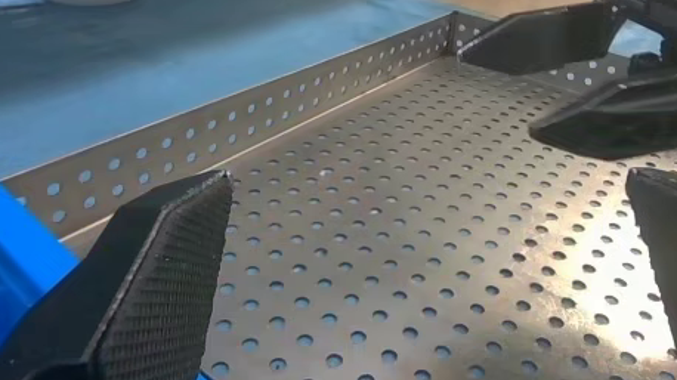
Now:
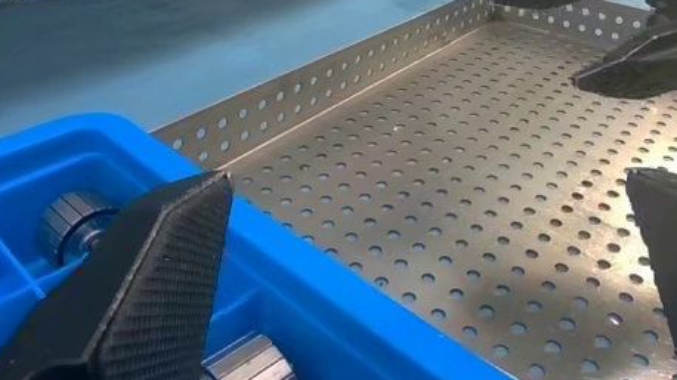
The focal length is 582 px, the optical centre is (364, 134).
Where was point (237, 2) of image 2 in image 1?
[172, 26]
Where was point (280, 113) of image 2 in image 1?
[190, 152]
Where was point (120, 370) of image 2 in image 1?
on the gripper
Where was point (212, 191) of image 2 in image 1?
on the gripper
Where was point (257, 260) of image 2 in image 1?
hidden
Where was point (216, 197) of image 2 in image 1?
on the gripper
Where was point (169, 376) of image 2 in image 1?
on the gripper
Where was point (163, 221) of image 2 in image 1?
on the gripper
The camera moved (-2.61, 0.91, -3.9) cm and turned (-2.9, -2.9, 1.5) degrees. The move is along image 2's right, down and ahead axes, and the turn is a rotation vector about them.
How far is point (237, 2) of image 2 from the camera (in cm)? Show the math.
Match in image 1: (172, 26)
Lens distortion: small
Corrected for the turn = (172, 26) rotated by (2.9, 2.9, -1.5) degrees = (199, 2)
Shift in x = 199 - 237 = -38 px
Pixels from centre = 199 - 364 = -165 px
Depth = (focal length × move right - pixels from centre × move ahead) / shift = (582 × (-2.61) - (-165) × (-3.9)) / (-38) = (-1519.02 - 643.5) / (-38) = -2162.52 / (-38) = 56.9 cm
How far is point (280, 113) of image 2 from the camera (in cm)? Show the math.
Match in image 1: (190, 152)
Lens distortion: small
Corrected for the turn = (190, 152) rotated by (2.9, 2.9, -1.5) degrees = (222, 127)
Shift in x = 222 - 280 = -58 px
Pixels from centre = 222 - 364 = -142 px
Depth = (focal length × move right - pixels from centre × move ahead) / shift = (582 × (-2.61) - (-142) × (-3.9)) / (-58) = (-1519.02 - 553.8) / (-58) = -2072.82 / (-58) = 35.7 cm
